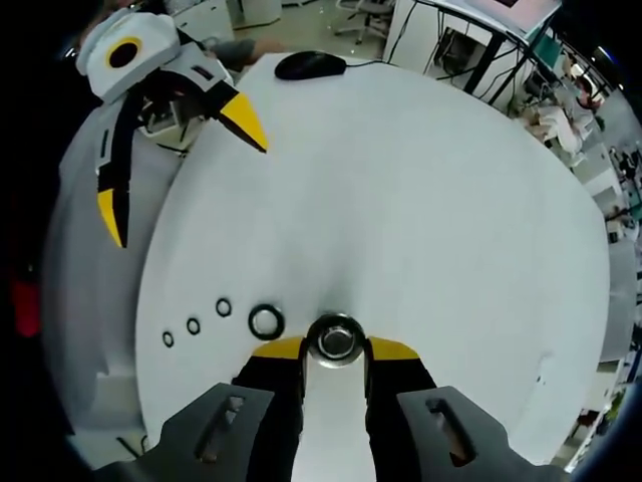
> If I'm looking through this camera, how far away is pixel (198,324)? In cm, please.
17.3 cm
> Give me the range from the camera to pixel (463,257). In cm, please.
19.2 cm
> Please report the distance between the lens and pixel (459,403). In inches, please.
1.7 in
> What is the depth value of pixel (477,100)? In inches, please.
10.1 in
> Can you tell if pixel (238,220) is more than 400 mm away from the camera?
Nope
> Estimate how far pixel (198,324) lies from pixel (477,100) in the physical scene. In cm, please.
54.9 cm
